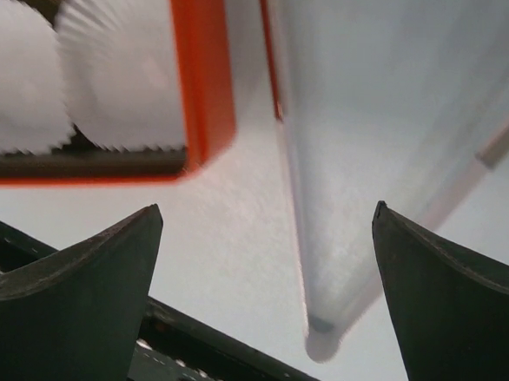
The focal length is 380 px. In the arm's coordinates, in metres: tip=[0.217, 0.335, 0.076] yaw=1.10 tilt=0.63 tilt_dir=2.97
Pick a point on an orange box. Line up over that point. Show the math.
Orange box: at (94, 167)
Going straight down, the gripper lands at: (291, 169)
Offset right in the image ~ -0.088 m
Offset up in the image ~ 0.009 m
Image right, in the arm's axes = (cos(yaw), sin(yaw)) = (cos(1.10), sin(1.10)) = (0.454, 0.891)
Image up, in the arm's axes = (-sin(yaw), cos(yaw)) = (-0.891, 0.454)
Move = offset right * image right + offset up * image up = -0.088 * (0.454, 0.891) + 0.009 * (-0.891, 0.454) = (-0.048, -0.074) m
Goal = tip + move = (0.217, 0.335) + (-0.048, -0.074) = (0.169, 0.261) m
Distance to move = sqrt((-0.048)**2 + (-0.074)**2) = 0.088 m
Already lined up (within 0.02 m)? 0.088 >= 0.02, so no
